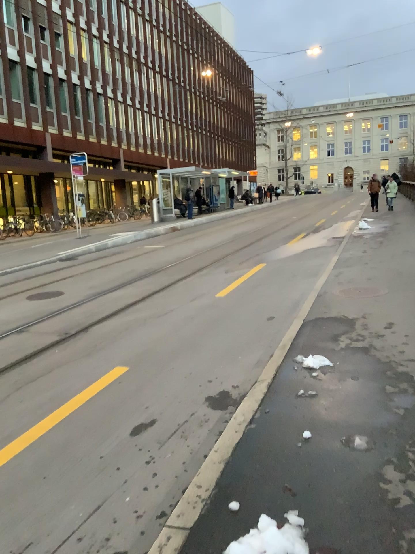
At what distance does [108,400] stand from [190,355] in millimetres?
1132

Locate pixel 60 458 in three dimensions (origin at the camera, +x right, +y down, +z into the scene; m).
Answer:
(-0.95, 1.22, 2.99)

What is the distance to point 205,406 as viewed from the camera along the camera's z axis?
3.53 metres

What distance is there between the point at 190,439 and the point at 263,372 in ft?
3.52

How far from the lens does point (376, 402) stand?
312 cm

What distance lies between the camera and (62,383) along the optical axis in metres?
4.20

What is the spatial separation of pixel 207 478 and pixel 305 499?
55cm

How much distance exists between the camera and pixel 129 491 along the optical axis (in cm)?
259

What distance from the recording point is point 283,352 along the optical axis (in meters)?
4.27

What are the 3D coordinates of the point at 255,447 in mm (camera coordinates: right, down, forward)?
(289, 1055, 2750)

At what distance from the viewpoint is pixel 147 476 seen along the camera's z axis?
2.71 meters

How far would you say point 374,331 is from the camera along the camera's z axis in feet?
15.2

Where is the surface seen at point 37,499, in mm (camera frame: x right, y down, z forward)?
(-954, 1285, 2588)

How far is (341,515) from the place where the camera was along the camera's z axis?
2.12m

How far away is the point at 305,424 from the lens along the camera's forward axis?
9.68 ft

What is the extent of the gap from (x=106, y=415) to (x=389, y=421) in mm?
2023
